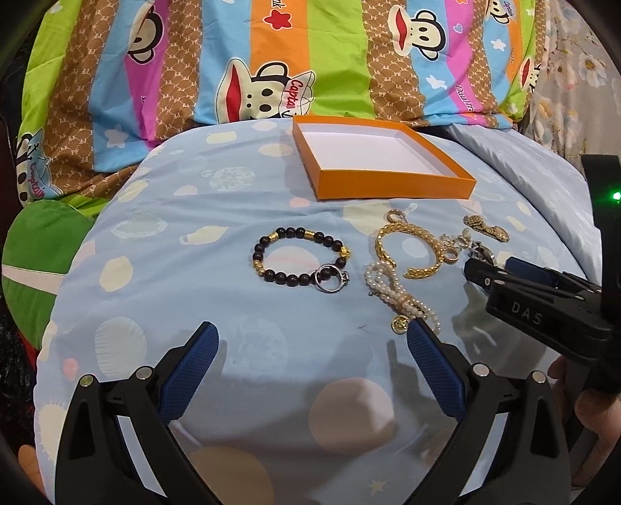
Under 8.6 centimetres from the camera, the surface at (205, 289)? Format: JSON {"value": false}
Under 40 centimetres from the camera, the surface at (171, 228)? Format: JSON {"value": true}
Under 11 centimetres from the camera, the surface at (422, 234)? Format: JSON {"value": false}
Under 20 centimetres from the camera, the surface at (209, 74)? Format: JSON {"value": false}
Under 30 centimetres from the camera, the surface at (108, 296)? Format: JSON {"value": true}
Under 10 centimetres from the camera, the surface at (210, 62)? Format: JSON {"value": false}
